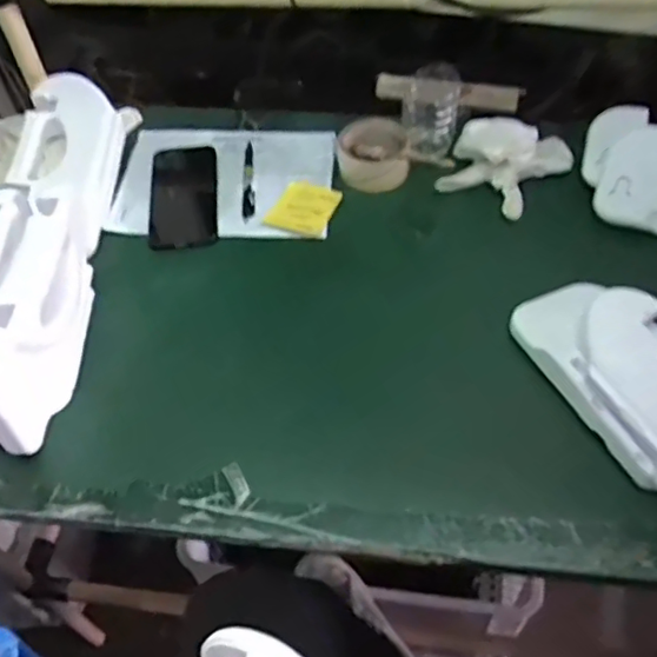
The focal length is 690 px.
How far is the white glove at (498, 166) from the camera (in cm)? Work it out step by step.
Edges: (463, 128), (570, 171)
Actual size across the view ≈ 14.6 cm
Apparent size = √((570 - 463)² + (171 - 128)²) = 115 px
Depth = focal length · actual size / apparent size = 690 · 14.6 / 115 = 87.6 cm
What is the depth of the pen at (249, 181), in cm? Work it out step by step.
Edges: (248, 141), (248, 219)
Actual size across the view ≈ 9.8 cm
Apparent size = 219 - 141 = 78 px
Depth = focal length · actual size / apparent size = 690 · 9.8 / 78 = 86.7 cm
